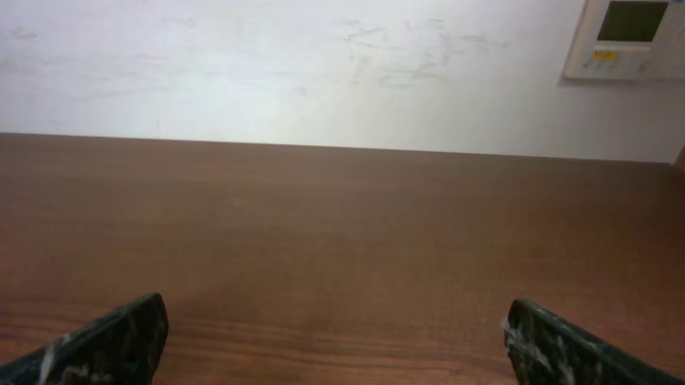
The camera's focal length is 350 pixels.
The spot at pixel x=311, y=261 lies at roughly 36.5 cm from the camera.
From the camera's viewpoint, the closer of the spot at pixel x=164, y=37 and the spot at pixel x=518, y=220 is the spot at pixel x=518, y=220.
The distance between the lens and the spot at pixel x=136, y=310 is 8.2 cm.
The z-distance from the camera to the spot at pixel x=24, y=24 is 54.8 cm.
From the viewpoint of this photo, the spot at pixel x=661, y=259 is 38.3 cm away.
The distance from the spot at pixel x=164, y=37 to the spot at pixel x=661, y=259 is 73.1 cm.
The distance from the camera to the spot at pixel x=156, y=27 comes out to 54.0 cm.
